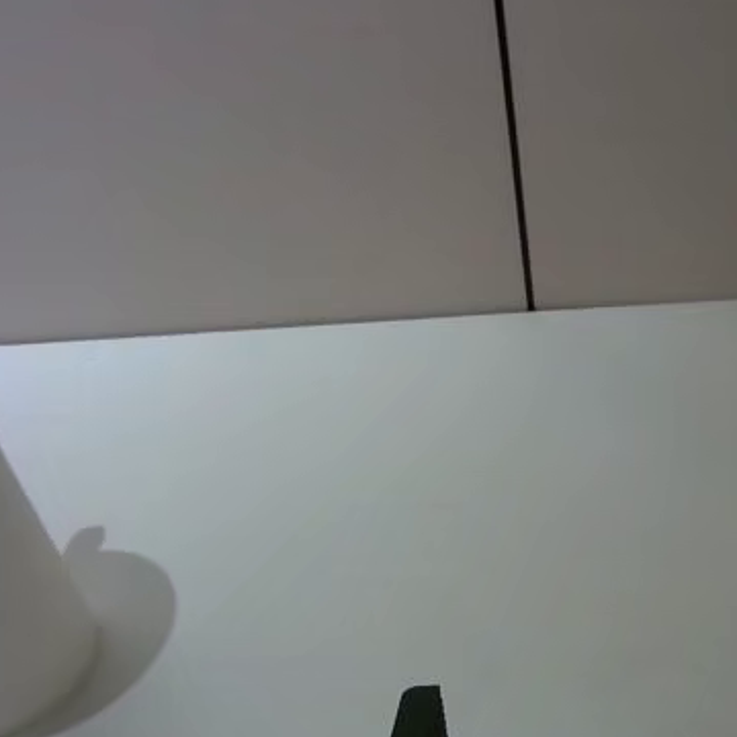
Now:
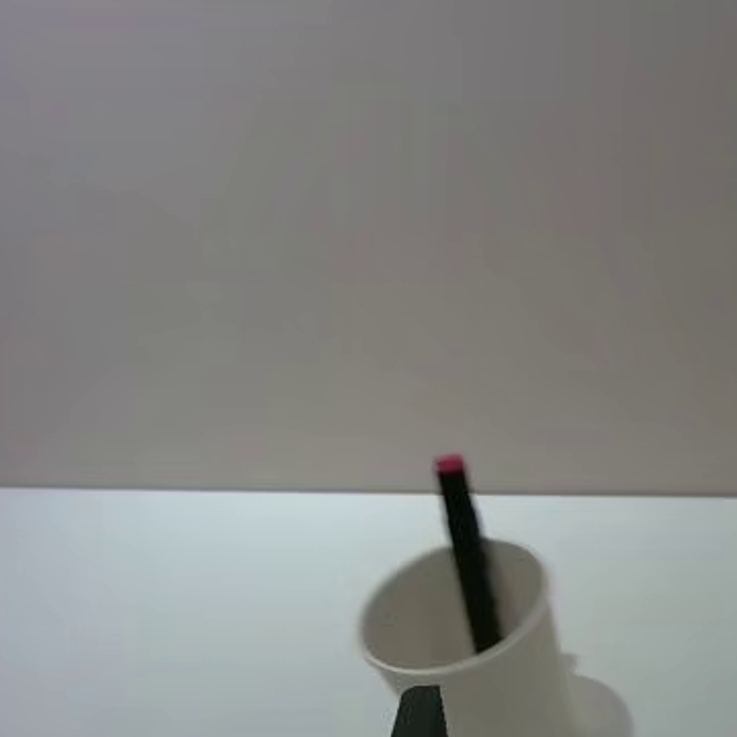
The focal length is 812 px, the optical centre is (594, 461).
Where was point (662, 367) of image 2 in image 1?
[193, 164]
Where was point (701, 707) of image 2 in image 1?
[262, 563]
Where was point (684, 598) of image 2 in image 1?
[246, 444]
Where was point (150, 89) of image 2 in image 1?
out of view
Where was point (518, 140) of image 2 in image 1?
out of view
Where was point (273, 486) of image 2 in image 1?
out of view
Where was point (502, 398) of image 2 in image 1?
out of view
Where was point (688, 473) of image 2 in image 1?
[253, 302]
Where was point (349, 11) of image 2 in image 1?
out of view
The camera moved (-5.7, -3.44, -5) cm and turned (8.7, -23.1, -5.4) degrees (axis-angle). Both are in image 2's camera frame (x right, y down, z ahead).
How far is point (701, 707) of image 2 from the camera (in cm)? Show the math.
Match in image 1: (262, 563)
Lens distortion: small
Without the rotation = (262, 563) rotated by (-8.7, 23.1, 5.4) degrees = (589, 664)
Parallax in x = 589 − 701 = -112 px
Pixels from centre = 589 − 594 = -5 px
Depth = (focal length × move right − pixels from centre × move ahead) ÷ parallax = (812 × (-5.7) − (-5) × (-5)) ÷ (-112) = (-4628.4 − 25) ÷ (-112) = -4653.4 ÷ (-112) = 41.5 cm
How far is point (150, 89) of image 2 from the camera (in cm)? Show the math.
Match in image 1: out of view, so can't triangulate
Estimated depth ≈ 49.6 cm
